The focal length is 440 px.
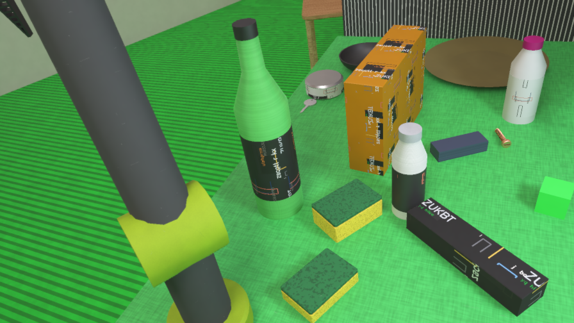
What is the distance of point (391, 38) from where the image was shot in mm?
760

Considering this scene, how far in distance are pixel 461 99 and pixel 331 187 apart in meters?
0.362

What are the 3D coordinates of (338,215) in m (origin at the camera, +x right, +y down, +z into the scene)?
(0.073, 0.076, 0.621)

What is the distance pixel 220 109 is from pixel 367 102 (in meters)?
2.020

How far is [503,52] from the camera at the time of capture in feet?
3.303

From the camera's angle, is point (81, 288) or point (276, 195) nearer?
point (276, 195)

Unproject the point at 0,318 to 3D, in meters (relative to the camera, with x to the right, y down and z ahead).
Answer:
(-1.040, 0.570, 1.590)

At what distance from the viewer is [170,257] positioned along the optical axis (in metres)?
0.411

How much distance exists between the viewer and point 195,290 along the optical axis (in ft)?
1.519

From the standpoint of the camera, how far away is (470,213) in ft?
2.097

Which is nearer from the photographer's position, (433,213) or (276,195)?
(433,213)

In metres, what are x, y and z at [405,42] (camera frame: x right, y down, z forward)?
(0.200, -0.200, 0.739)

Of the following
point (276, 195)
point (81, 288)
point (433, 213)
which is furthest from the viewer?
point (81, 288)

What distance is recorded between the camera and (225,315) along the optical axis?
0.511 meters

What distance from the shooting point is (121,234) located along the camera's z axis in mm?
1857

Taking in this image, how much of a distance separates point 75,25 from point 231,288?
350 mm

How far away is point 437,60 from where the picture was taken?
1.009 meters

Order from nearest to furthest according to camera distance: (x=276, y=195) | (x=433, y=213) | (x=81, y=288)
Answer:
(x=433, y=213) → (x=276, y=195) → (x=81, y=288)

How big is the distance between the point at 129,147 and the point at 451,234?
0.412 metres

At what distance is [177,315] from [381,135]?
1.283 ft

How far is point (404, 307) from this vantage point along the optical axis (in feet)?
1.752

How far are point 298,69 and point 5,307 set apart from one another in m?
2.029

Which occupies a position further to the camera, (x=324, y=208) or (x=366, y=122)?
(x=366, y=122)
